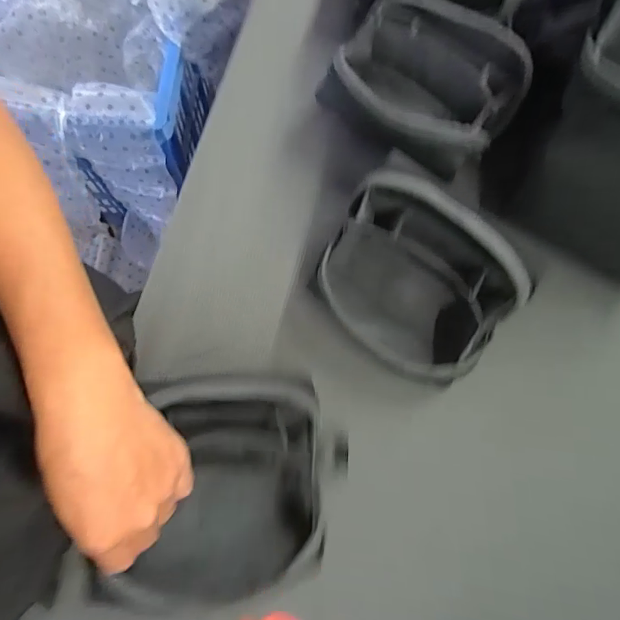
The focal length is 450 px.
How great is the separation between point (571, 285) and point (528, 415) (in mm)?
150

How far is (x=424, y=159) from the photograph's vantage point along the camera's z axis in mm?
415

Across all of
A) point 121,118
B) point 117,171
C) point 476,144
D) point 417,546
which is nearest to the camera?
point 476,144

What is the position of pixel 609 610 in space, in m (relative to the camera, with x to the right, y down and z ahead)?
(0.275, 0.277, 0.425)

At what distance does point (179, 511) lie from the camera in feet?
1.056

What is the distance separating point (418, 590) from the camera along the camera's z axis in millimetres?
441

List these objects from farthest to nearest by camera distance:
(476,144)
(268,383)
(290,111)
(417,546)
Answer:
1. (290,111)
2. (417,546)
3. (476,144)
4. (268,383)

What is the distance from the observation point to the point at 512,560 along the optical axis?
45.9 cm

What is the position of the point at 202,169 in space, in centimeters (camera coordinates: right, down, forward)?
(-15.1, -19.6, 62.2)

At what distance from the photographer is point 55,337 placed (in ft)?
0.727

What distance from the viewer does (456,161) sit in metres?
0.409

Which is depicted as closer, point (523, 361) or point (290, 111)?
point (523, 361)

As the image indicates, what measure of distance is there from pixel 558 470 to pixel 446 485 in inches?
4.68

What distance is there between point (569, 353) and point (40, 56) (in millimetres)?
1173

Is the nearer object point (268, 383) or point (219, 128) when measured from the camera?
point (268, 383)

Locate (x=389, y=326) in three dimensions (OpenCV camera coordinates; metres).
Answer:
(0.073, 0.015, 0.417)

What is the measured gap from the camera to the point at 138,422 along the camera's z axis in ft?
0.768

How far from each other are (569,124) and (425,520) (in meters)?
0.397

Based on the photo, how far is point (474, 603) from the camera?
0.437m

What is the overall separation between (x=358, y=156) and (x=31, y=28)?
0.903 meters

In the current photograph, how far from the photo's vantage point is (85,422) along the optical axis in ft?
0.711

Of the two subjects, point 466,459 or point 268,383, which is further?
point 466,459

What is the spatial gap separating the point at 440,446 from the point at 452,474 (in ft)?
0.104
